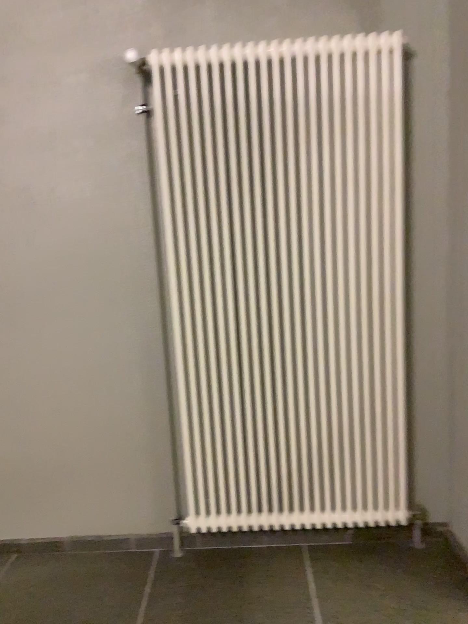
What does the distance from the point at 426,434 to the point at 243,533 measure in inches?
37.4

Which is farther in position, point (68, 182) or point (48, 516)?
point (48, 516)

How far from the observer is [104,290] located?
2242mm

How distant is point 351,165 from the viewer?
2025 millimetres

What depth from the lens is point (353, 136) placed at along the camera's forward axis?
6.60 ft

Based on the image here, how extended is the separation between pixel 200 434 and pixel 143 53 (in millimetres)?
1583

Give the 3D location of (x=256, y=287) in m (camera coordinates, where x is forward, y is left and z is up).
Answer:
(2.11, -0.09, 0.07)

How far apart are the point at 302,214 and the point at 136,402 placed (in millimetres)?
1096

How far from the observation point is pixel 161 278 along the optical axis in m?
2.22

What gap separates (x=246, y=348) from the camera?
7.27 ft

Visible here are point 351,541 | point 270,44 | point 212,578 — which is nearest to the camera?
point 270,44

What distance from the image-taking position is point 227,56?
1952 mm

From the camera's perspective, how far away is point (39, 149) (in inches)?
84.9

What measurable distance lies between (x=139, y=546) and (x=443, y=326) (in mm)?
1665

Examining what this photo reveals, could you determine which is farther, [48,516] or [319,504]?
[48,516]

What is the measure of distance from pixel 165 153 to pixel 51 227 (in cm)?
60

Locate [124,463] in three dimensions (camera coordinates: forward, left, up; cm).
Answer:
(237, 50, -72)

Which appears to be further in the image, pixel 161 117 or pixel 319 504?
pixel 319 504

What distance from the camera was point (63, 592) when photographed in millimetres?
2117

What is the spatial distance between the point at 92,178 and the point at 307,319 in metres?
1.08

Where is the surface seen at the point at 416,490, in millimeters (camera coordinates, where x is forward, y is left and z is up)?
(2381, -846, -850)

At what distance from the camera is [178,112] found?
6.56 feet

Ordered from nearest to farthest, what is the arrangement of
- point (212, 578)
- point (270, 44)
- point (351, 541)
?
point (270, 44) < point (212, 578) < point (351, 541)
